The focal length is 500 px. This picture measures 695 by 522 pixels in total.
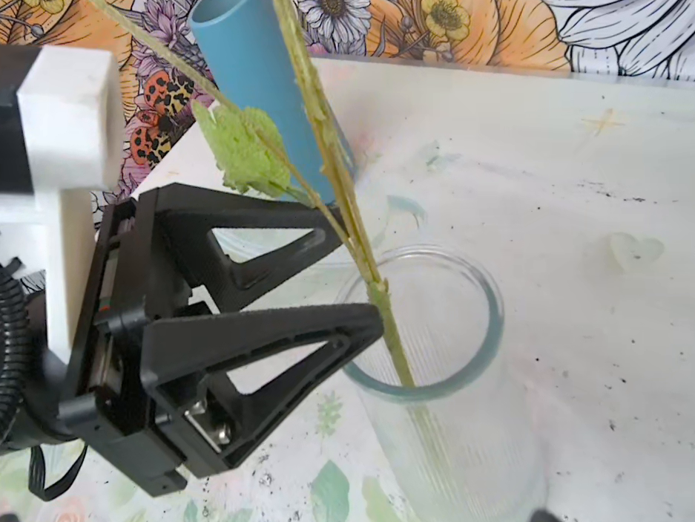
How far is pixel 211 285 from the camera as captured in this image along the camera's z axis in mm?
220

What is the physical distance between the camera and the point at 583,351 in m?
0.383

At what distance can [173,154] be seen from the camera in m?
0.690

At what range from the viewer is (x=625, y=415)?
353 millimetres

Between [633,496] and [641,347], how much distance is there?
9.3 centimetres

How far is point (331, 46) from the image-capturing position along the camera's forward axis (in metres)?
0.738

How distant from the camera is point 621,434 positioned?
348mm

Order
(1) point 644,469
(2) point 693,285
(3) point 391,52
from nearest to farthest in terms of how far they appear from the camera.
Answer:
(1) point 644,469 < (2) point 693,285 < (3) point 391,52

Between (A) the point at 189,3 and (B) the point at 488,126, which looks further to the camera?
(A) the point at 189,3

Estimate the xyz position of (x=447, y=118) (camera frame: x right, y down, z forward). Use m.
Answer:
(0.103, -0.145, 0.559)

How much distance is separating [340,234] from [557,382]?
243 mm

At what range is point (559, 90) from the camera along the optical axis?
531 millimetres

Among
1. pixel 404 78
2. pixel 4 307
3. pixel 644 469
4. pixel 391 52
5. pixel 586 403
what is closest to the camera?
pixel 4 307

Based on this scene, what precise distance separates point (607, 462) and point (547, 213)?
0.192 metres

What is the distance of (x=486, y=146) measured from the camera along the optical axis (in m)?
0.519

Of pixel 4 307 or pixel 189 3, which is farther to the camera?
pixel 189 3

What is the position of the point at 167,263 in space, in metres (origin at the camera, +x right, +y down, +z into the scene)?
(-0.073, 0.001, 0.191)

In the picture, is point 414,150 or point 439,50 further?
point 439,50

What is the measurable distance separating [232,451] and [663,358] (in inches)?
12.24

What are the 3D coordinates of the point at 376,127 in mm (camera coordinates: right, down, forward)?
(28, -145, 589)

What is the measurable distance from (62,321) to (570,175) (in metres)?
0.437

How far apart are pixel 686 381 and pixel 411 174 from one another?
276 millimetres

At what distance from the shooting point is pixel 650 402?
35.4 centimetres
